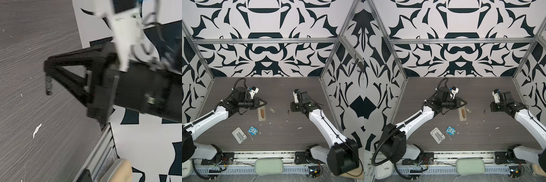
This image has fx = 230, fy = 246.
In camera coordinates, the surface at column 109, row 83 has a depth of 0.255 m.
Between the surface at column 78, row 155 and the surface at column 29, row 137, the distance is 0.193 m.
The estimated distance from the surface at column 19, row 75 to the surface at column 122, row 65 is 0.209 m.
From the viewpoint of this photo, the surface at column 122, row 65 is 0.271 m away.
